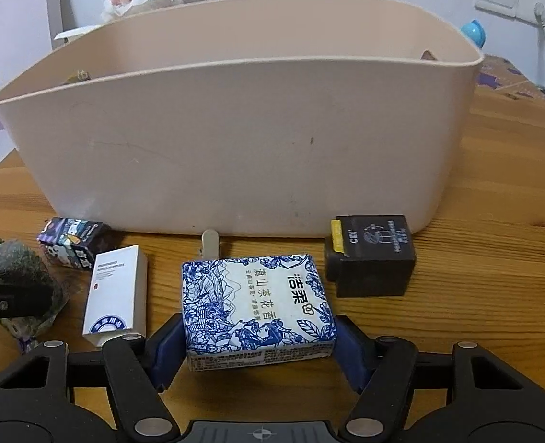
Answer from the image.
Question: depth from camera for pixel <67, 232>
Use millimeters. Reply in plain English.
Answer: It's about 210 mm away.

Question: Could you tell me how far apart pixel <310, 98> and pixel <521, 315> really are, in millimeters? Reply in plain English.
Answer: Around 168 mm, point to point.

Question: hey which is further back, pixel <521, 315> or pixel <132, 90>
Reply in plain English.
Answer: That's pixel <521, 315>.

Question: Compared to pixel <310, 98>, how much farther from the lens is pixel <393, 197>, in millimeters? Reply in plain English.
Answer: 40 mm, approximately.

